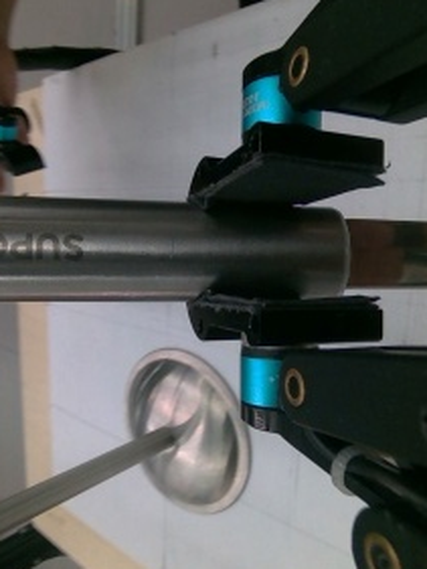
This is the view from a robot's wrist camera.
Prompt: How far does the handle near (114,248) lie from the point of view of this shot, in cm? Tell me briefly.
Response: About 8.7 cm from the camera.

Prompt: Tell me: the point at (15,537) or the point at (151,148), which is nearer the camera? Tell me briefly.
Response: It looks like the point at (151,148) is nearer.

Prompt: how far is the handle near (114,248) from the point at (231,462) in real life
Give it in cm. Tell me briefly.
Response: roughly 30.8 cm

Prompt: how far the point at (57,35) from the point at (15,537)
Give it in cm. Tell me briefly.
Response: I get 156.1 cm.

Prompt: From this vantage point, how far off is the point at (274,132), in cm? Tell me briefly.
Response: That's 7.2 cm.

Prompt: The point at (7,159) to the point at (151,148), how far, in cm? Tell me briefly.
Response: roughly 15.9 cm

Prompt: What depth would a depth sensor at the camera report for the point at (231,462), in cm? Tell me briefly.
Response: That's 35.3 cm.

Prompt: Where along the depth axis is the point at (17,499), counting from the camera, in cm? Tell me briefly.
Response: About 26.7 cm from the camera.

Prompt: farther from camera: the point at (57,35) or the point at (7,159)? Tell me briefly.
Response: The farther one is the point at (57,35).

